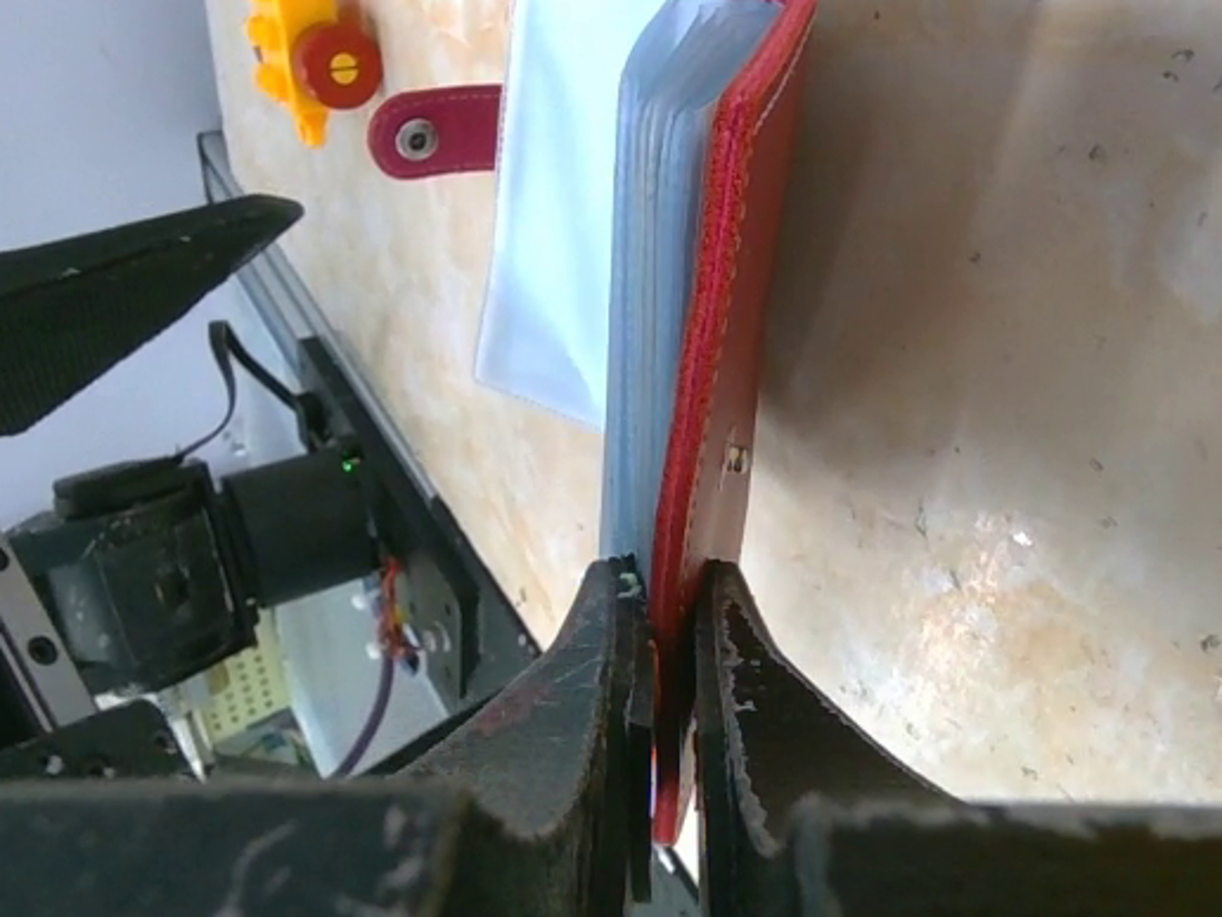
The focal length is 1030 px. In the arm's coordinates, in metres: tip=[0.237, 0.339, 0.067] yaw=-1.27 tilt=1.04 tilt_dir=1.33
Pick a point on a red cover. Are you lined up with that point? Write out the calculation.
Red cover: at (706, 479)
Where the gripper would land if lowered vertically: (935, 492)
Gap right in the picture: about 0.017 m (measured parallel to the ground, though from here the point appears left of the landing spot)
Gap up in the picture: about 0.024 m
Picture right, in the arm's axes = (cos(yaw), sin(yaw)) = (cos(-1.27), sin(-1.27)) = (0.296, -0.955)
Picture up, in the arm's axes = (-sin(yaw), cos(yaw)) = (0.955, 0.296)
Move = gap right * picture right + gap up * picture up = 0.017 * (0.296, -0.955) + 0.024 * (0.955, 0.296) = (0.028, -0.009) m
Goal = tip + move = (0.237, 0.339) + (0.028, -0.009) = (0.265, 0.330) m
Distance to move = sqrt(0.028^2 + (-0.009)^2) = 0.029 m
Lined up (within 0.02 m)? 0.029 >= 0.02, so no
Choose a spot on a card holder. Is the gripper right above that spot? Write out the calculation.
Card holder: at (441, 131)
Where the gripper would land if lowered vertically: (935, 492)
Gap right in the picture: about -0.120 m
Gap up in the picture: about 0.050 m
Picture right, in the arm's axes = (cos(yaw), sin(yaw)) = (cos(-1.27), sin(-1.27)) = (0.296, -0.955)
Picture up, in the arm's axes = (-sin(yaw), cos(yaw)) = (0.955, 0.296)
Move = gap right * picture right + gap up * picture up = -0.120 * (0.296, -0.955) + 0.050 * (0.955, 0.296) = (0.012, 0.129) m
Goal = tip + move = (0.237, 0.339) + (0.012, 0.129) = (0.249, 0.468) m
Distance to move = sqrt(0.012^2 + 0.129^2) = 0.130 m
Lined up (within 0.02 m)? 0.130 >= 0.02, so no
